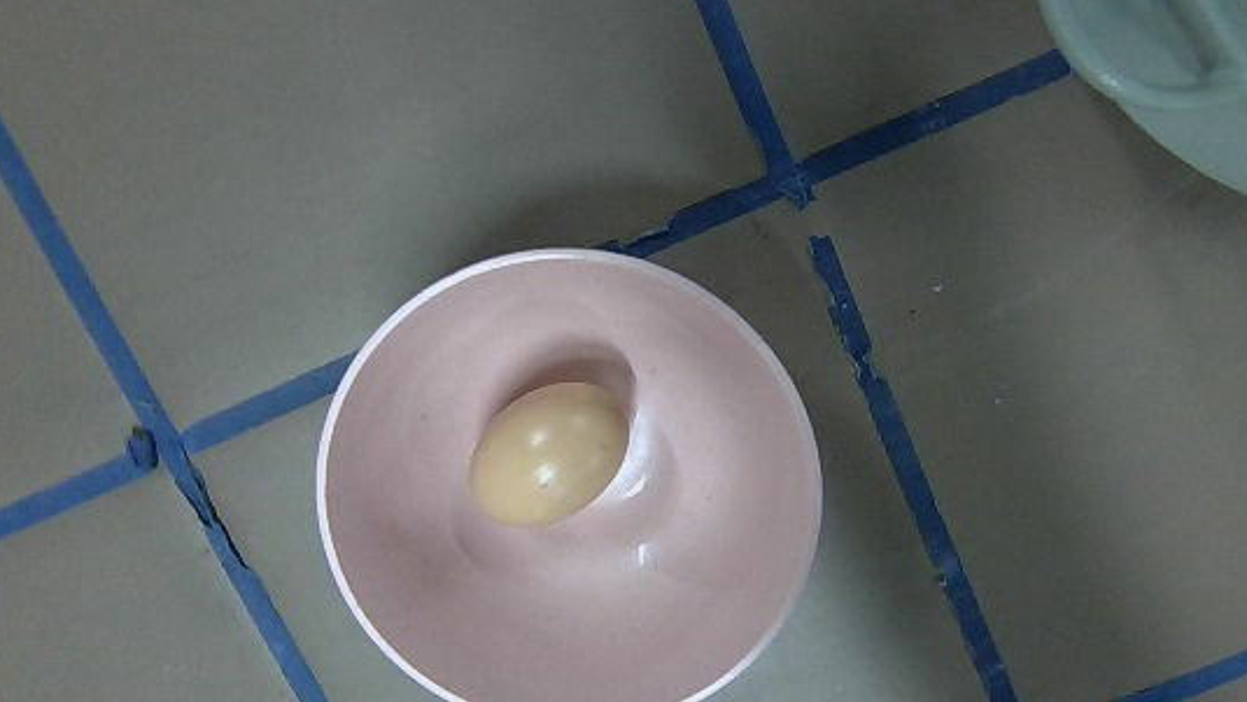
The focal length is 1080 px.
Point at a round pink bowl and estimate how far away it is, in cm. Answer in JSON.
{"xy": [600, 621], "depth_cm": 37.9}
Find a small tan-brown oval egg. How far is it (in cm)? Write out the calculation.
Pixel: (553, 448)
Opposite edges: (479, 500), (619, 407)
Span in pixels = √((619 − 479)² + (500 − 407)²) = 168 px
True span ≈ 5.6 cm
Depth = focal length × true span ÷ span in pixels = 1080 × 5.6 ÷ 168 = 36.0 cm
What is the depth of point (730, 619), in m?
0.353
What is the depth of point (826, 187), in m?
0.371
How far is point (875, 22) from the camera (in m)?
0.359
